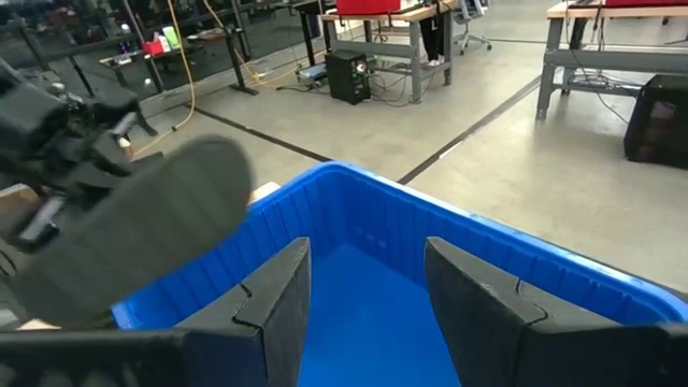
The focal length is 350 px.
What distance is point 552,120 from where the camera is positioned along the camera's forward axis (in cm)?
280.7

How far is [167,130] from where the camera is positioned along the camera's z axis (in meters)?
3.971

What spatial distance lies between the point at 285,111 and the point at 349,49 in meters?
0.963

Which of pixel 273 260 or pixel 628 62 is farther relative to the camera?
pixel 628 62

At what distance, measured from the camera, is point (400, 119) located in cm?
327.2

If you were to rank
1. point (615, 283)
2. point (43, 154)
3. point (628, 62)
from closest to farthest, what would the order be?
point (43, 154) < point (615, 283) < point (628, 62)

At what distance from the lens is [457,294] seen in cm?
8.4

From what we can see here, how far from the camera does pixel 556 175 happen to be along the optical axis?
2.226 meters

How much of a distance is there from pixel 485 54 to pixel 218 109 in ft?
11.250

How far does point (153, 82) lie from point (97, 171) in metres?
4.897

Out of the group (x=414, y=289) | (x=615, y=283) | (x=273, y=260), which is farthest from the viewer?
(x=414, y=289)

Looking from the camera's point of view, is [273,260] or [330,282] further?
[330,282]

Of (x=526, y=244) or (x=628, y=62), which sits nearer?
(x=526, y=244)

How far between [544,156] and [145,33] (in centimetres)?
429.3

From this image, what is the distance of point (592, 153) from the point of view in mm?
2362

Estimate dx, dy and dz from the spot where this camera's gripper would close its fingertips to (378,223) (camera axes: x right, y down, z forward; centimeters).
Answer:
(5.9, 4.3, 55.0)

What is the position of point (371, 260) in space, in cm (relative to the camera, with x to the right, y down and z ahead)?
(6.1, 14.6, 72.6)

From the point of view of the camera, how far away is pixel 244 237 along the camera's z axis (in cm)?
59.9

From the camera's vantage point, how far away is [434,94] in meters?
3.653

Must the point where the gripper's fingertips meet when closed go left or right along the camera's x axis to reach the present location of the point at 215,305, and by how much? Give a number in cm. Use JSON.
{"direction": "left", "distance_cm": 3.4}

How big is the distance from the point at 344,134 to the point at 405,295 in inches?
104.48

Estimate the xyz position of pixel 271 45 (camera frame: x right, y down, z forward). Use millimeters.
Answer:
(-1084, -2230, 5382)

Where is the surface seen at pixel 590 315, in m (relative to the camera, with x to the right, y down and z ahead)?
(0.044, 0.022, 0.061)

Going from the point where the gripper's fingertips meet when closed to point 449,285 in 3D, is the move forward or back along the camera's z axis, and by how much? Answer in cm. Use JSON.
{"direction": "back", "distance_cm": 2.2}

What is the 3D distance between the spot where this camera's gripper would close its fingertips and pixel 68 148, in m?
0.357

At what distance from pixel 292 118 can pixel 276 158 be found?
2.746 feet

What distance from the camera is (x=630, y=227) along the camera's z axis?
1780mm
